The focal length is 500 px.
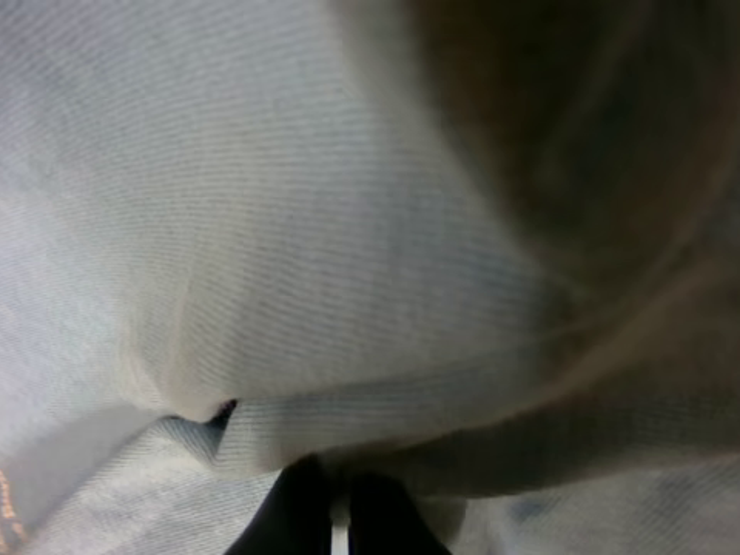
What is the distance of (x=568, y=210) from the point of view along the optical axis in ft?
0.22

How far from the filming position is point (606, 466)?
84 millimetres

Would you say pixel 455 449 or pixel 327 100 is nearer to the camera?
pixel 327 100

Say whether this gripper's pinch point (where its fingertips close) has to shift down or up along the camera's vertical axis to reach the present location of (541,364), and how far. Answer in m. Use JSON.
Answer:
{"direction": "up", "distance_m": 0.021}

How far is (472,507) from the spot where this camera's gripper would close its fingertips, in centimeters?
2.9

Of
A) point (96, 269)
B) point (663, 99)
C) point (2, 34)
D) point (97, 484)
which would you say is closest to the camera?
point (663, 99)

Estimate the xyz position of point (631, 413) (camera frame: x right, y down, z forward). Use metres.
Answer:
(0.041, 0.021, 0.081)

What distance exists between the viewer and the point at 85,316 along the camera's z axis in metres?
0.11

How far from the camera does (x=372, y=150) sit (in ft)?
0.23

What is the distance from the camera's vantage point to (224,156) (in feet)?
0.26

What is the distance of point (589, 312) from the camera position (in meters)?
0.07

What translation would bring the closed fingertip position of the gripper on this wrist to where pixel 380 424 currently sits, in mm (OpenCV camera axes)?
(8, -9, -9)

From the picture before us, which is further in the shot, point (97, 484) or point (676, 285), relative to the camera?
point (97, 484)

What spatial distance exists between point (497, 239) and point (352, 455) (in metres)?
0.05

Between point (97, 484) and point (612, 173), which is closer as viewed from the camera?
point (612, 173)

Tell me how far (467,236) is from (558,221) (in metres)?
0.01

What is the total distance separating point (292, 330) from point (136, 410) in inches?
2.37

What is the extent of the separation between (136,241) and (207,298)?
2.1cm

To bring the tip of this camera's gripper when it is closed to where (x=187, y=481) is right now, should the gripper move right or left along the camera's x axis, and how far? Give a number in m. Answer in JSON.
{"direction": "left", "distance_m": 0.038}

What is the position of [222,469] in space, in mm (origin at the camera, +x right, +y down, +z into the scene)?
(-32, 42, 108)

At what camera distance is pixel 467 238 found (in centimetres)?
7.2

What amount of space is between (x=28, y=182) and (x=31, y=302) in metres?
0.03

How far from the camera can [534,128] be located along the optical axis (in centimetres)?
6.5

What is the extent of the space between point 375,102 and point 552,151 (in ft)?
0.08

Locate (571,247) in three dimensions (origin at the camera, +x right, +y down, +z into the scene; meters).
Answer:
(0.027, -0.004, 0.070)

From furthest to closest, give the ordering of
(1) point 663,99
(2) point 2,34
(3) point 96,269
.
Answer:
(3) point 96,269 > (2) point 2,34 > (1) point 663,99

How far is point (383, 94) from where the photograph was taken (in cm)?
6.7
